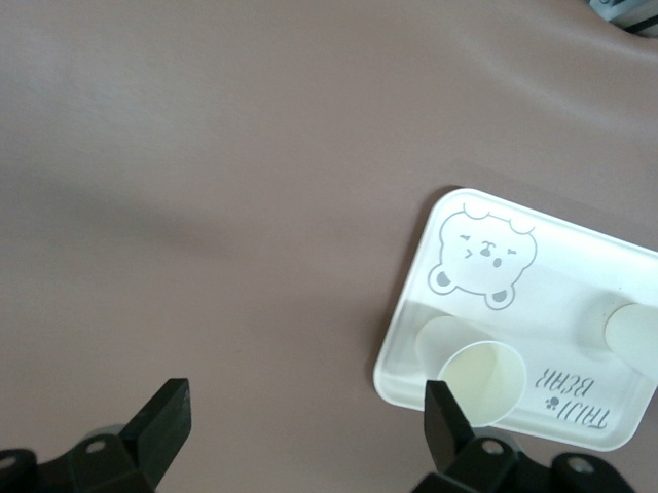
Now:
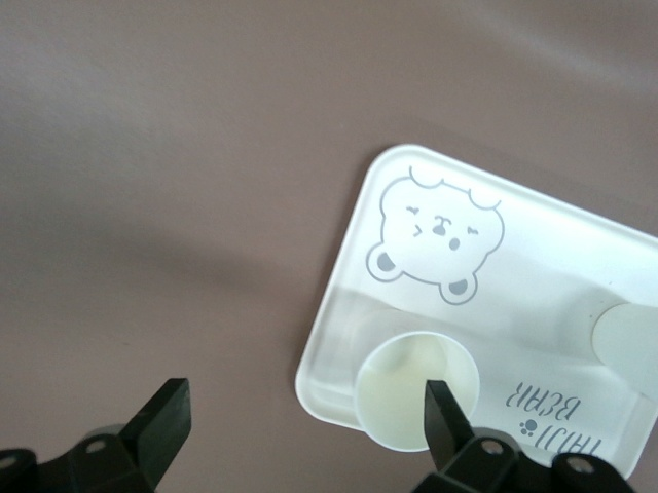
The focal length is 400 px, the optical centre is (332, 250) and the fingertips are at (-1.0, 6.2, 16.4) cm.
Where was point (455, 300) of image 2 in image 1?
[497, 306]
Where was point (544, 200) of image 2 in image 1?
[568, 226]
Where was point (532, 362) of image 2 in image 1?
[556, 352]
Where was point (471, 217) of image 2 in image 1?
[511, 241]
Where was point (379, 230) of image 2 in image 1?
[439, 254]
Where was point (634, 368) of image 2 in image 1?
[639, 357]
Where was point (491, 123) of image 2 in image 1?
[528, 166]
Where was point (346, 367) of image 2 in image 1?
[412, 361]
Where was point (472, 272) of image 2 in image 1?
[511, 284]
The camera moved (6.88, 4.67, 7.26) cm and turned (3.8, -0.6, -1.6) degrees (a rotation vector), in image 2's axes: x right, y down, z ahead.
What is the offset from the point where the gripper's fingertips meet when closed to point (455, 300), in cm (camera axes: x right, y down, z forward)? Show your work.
Match in image 1: (497, 306)
Lens distortion: small
Corrected for the turn = (497, 306) rotated by (-3.8, 0.6, 1.6) degrees = (502, 338)
Disparity in x = 502 - 455 = 47 px
Pixels from centre = 502 - 332 = 170 px
Depth = (focal length * move right - pixels from centre * move ahead) / disparity = (400 * 6.88 - 170 * 7.26) / 47 = (2752 - 1234.2) / 47 = 1517.8 / 47 = 32.3 cm
Right of the camera = (x - centre x) * depth / focal length = (455 - 332) * 32.3 / 400 = 9.9 cm
Down from the camera = (y - centre y) * depth / focal length = (300 - 250) * 32.3 / 400 = 4.0 cm
Offset = (right, down, depth) - fingertips = (9.9, 4.0, 32.3) - (-1.0, 6.2, 16.4) = (10.9, -2.2, 15.9) cm
Between the fingers? no
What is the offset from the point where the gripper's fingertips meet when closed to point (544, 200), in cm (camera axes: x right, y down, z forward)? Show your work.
Match in image 1: (568, 226)
Lens distortion: small
Corrected for the turn = (568, 226) rotated by (-3.8, 0.6, 1.6) degrees = (574, 259)
Disparity in y = 259 - 200 = 59 px
Pixels from centre = 259 - 250 = 9 px
Depth = (focal length * move down - pixels from centre * move ahead) / disparity = (400 * 4.67 - 9 * 7.26) / 59 = (1868 - 65.34) / 59 = 1802.66 / 59 = 30.6 cm
Right of the camera: about 16.4 cm
Down from the camera: about -3.9 cm
Offset = (right, down, depth) - fingertips = (16.4, -3.9, 30.6) - (-1.0, 6.2, 16.4) = (17.4, -10.1, 14.2) cm
Between the fingers? no
